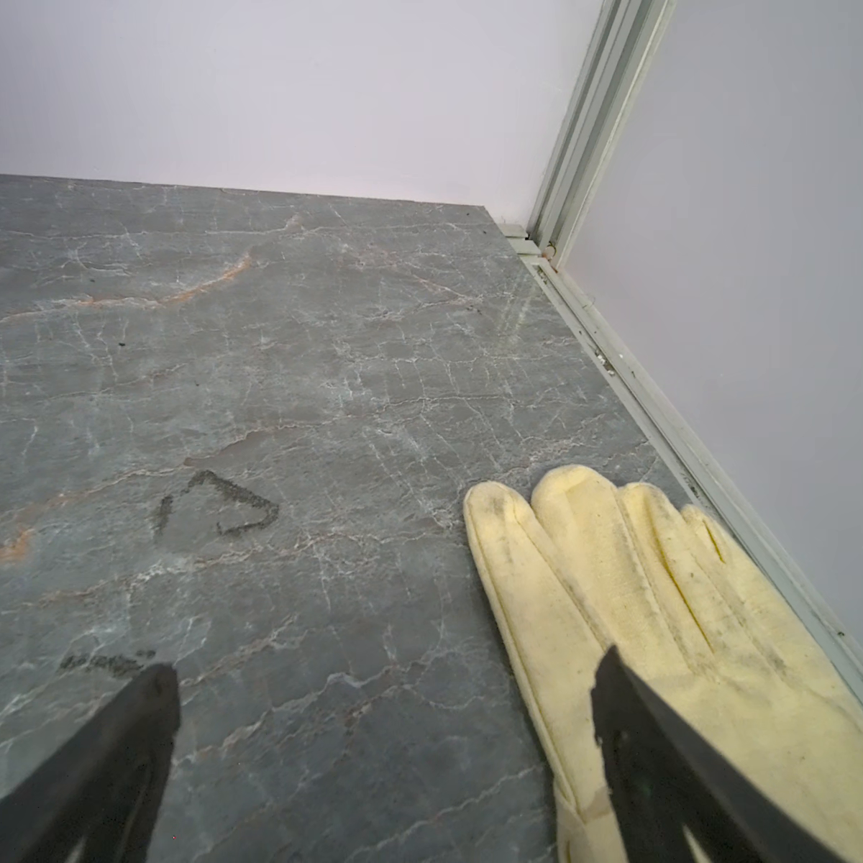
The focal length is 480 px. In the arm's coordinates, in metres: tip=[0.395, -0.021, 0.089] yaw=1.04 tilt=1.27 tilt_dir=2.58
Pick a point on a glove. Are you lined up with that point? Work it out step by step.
Glove: at (659, 597)
Going straight down, the gripper lands at: (350, 787)
Offset right in the picture ~ 0.120 m
Offset up in the picture ~ 0.059 m
Picture right, in the arm's axes = (cos(yaw), sin(yaw)) = (cos(1.04), sin(1.04)) = (0.506, 0.862)
Picture up, in the arm's axes = (-sin(yaw), cos(yaw)) = (-0.862, 0.506)
Move = offset right * picture right + offset up * picture up = 0.120 * (0.506, 0.862) + 0.059 * (-0.862, 0.506) = (0.010, 0.133) m
New position = tip + move = (0.395, -0.021) + (0.010, 0.133) = (0.405, 0.112) m
Length of the move = sqrt(0.010**2 + 0.133**2) = 0.133 m
Lined up (within 0.02 m)? 0.133 >= 0.02, so no
